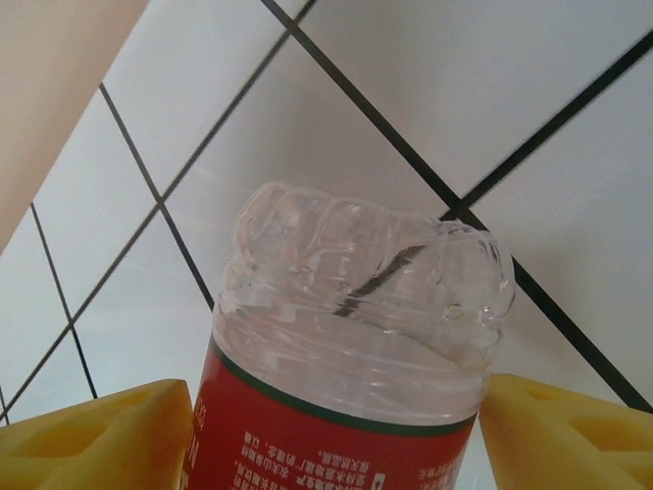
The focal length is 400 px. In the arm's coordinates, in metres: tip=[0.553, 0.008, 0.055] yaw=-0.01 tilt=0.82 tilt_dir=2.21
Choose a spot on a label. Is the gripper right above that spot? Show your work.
Label: pixel (259, 438)
Where the gripper would land: (335, 398)
Gap right in the image: about 0.002 m
Gap up in the image: about -0.002 m
Image right, in the arm's axes = (cos(yaw), sin(yaw)) = (cos(-0.01), sin(-0.01)) = (1.000, -0.010)
Image up, in the arm's axes = (-sin(yaw), cos(yaw)) = (0.010, 1.000)
Move = gap right * image right + gap up * image up = 0.002 * (1.000, -0.010) + (-0.002) * (0.010, 1.000) = (0.002, -0.002) m
Target = tip + move = (0.553, 0.008) + (0.002, -0.002) = (0.555, 0.006) m
Distance to move = sqrt(0.002^2 + (-0.002)^2) = 0.003 m
Lined up (within 0.02 m)? 0.003 < 0.02, so yes
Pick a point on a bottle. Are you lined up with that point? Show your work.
Bottle: pixel (293, 354)
Where the gripper would land: (335, 398)
Gap right in the image: about 0.005 m, ignoring height (the point only appears left of the landing spot because of the viewpoint)
Gap up in the image: about 0.012 m
Image right, in the arm's axes = (cos(yaw), sin(yaw)) = (cos(-0.01), sin(-0.01)) = (1.000, -0.010)
Image up, in the arm's axes = (-sin(yaw), cos(yaw)) = (0.010, 1.000)
Move = gap right * image right + gap up * image up = 0.005 * (1.000, -0.010) + 0.012 * (0.010, 1.000) = (0.005, 0.012) m
Target = tip + move = (0.553, 0.008) + (0.005, 0.012) = (0.558, 0.020) m
Distance to move = sqrt(0.005^2 + 0.012^2) = 0.013 m
Lined up (within 0.02 m)? 0.013 < 0.02, so yes
